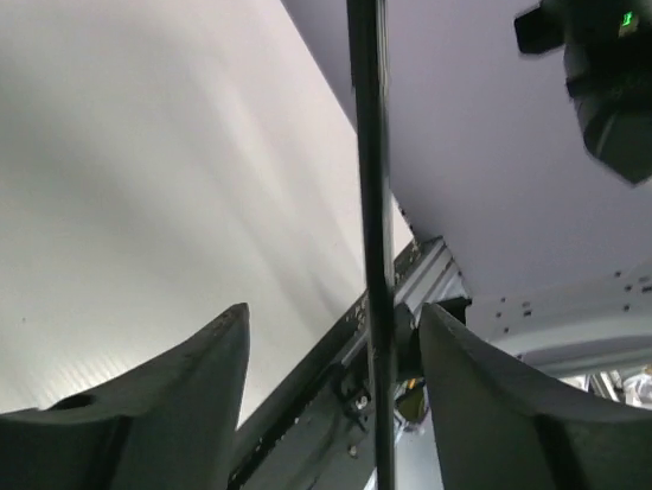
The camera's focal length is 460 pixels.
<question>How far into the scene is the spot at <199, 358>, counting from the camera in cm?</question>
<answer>About 9.9 centimeters from the camera.</answer>
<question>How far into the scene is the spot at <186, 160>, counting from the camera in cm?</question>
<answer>About 49.6 centimeters from the camera.</answer>
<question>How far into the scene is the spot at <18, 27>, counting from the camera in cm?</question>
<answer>About 41.3 centimeters from the camera.</answer>
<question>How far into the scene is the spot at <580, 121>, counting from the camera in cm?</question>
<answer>About 23.3 centimeters from the camera.</answer>
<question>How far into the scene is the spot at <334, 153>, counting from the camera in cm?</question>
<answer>About 70.1 centimeters from the camera.</answer>
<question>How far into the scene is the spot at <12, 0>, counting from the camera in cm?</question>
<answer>About 41.8 centimeters from the camera.</answer>
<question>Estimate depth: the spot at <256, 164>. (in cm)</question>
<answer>57.2 centimeters, roughly.</answer>
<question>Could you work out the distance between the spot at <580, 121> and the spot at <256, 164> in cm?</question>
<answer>Best guess: 40.2 centimeters.</answer>
